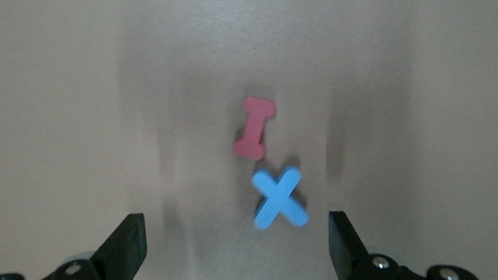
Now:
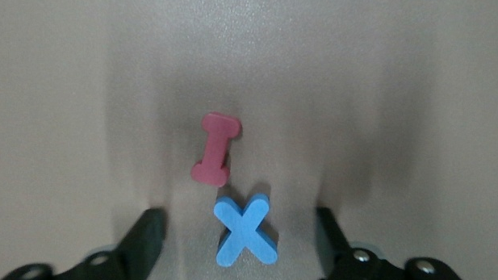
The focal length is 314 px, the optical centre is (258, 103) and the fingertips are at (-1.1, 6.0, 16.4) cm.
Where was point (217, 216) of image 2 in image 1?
[254, 186]
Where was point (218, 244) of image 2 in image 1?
[255, 210]
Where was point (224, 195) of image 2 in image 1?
[261, 168]
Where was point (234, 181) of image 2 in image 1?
[269, 155]
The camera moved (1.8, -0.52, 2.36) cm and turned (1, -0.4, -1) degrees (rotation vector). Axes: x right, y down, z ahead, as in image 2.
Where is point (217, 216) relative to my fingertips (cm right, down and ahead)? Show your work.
Same point in image 1: (254, 186)
Lens distortion: small
With the camera's turn undone = (254, 186) rotated by (-1, 0.4, 1) degrees = (255, 192)
Disparity in x = 255 - 217 = 38 px
Pixels from centre = 255 - 258 = -3 px
Depth = (focal length × move right - pixels from centre × move ahead) / disparity = (314 × 1.8 - (-3) × 2.36) / 38 = (565.2 - (-7.08)) / 38 = 572.28 / 38 = 15.1 cm
Right of the camera = (x - centre x) × depth / focal length = (217 - 258) × 15.1 / 314 = -2.0 cm
Down from the camera = (y - centre y) × depth / focal length = (216 - 103) × 15.1 / 314 = 5.4 cm
Offset = (right, down, depth) - fingertips = (-2.0, 5.4, 15.1) - (-1.1, 6.0, 16.4) = (-0.9, -0.6, -1.3) cm
Would closing now pinch that exact spot? yes
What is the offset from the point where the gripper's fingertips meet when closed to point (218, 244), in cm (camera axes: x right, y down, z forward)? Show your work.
Same point in image 1: (255, 210)
Lens distortion: small
With the camera's turn undone = (255, 210) rotated by (-1, 0.4, 1) degrees = (255, 216)
Disparity in x = 255 - 218 = 37 px
Pixels from centre = 255 - 258 = -3 px
Depth = (focal length × move right - pixels from centre × move ahead) / disparity = (314 × 1.8 - (-3) × 2.36) / 37 = (565.2 - (-7.08)) / 37 = 572.28 / 37 = 15.5 cm
Right of the camera = (x - centre x) × depth / focal length = (218 - 258) × 15.5 / 314 = -2.0 cm
Down from the camera = (y - centre y) × depth / focal length = (244 - 103) × 15.5 / 314 = 7.0 cm
Offset = (right, down, depth) - fingertips = (-2.0, 7.0, 15.5) - (-1.1, 6.0, 16.4) = (-0.9, 1.0, -0.9) cm
Would closing now pinch that exact spot? yes
